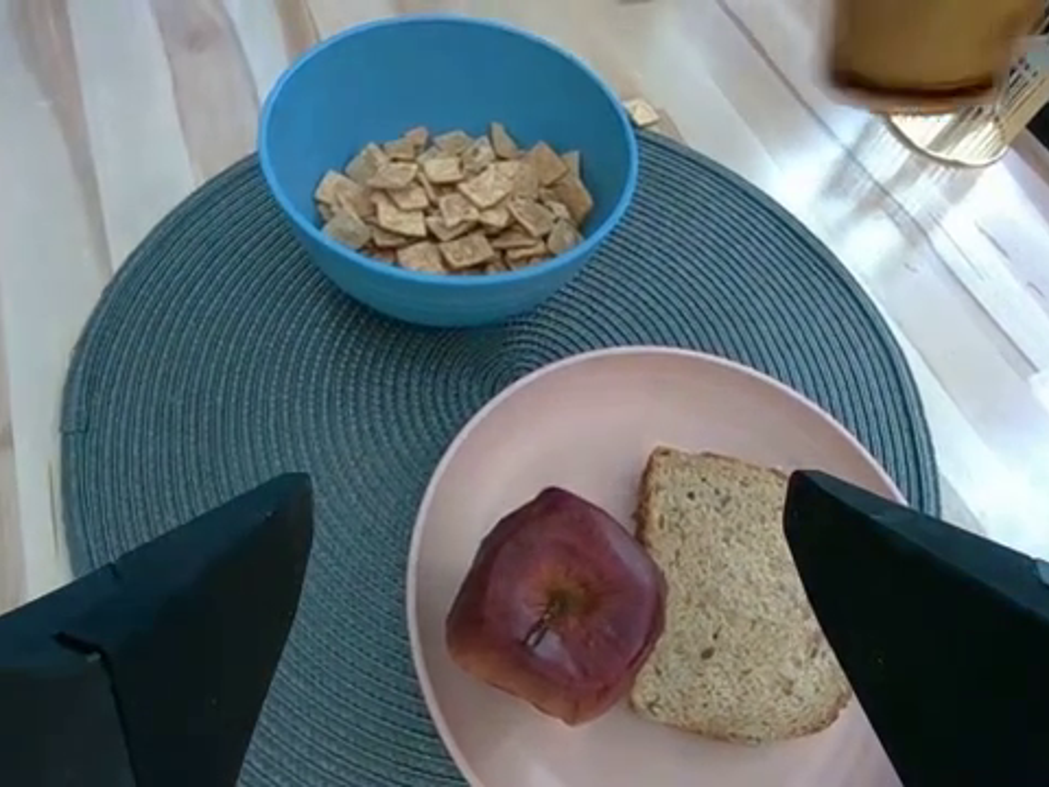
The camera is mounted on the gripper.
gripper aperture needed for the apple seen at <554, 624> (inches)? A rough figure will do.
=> 2 inches
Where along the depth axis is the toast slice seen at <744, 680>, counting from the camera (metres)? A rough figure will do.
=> 0.24 metres
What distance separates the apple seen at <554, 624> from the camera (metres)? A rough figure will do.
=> 0.19 metres
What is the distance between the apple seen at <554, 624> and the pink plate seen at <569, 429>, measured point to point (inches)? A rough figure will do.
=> 4 inches
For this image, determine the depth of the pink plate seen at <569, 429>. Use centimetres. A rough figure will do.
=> 29 centimetres
